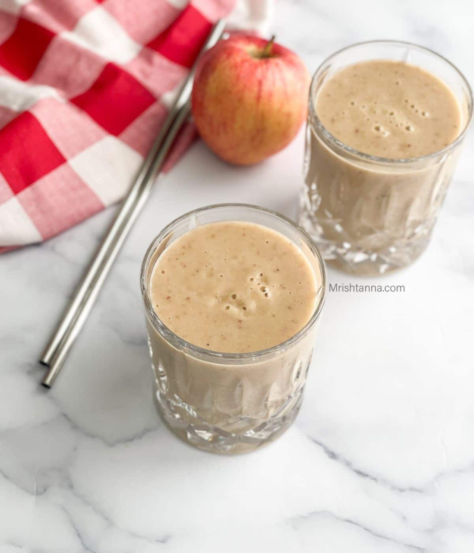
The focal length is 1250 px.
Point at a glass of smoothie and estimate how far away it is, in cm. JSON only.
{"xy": [231, 323], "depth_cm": 55.8}
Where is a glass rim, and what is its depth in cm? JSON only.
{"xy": [216, 354], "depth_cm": 53.4}
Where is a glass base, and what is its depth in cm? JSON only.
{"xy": [222, 436], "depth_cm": 59.6}
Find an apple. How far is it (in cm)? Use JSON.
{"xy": [249, 98], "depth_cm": 66.6}
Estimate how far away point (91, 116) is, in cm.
70.6
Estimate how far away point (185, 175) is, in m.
0.705
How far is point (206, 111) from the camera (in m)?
0.679
